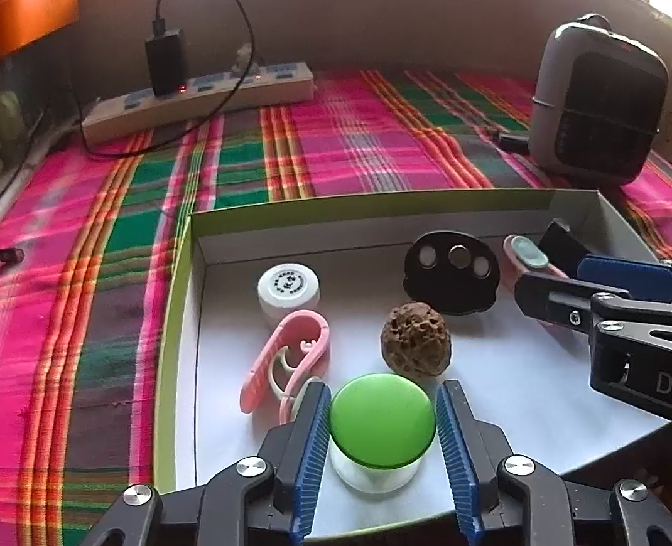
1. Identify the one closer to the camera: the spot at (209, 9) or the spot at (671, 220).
The spot at (671, 220)
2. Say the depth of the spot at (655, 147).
Roughly 57.6 cm
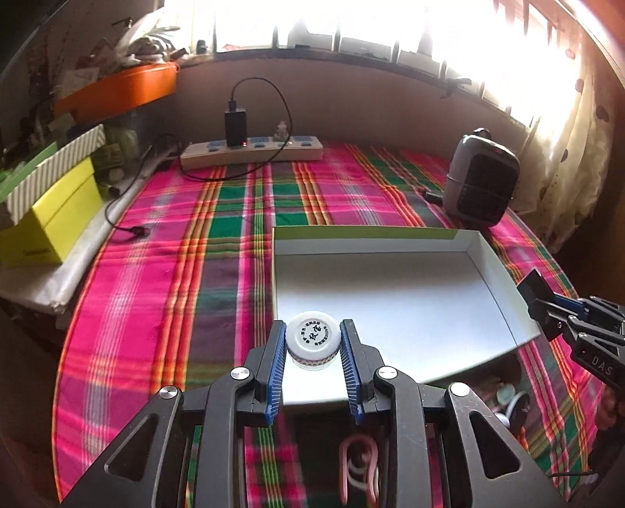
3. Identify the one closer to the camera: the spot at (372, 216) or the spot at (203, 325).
The spot at (203, 325)
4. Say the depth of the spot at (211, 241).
Roughly 23.9 cm
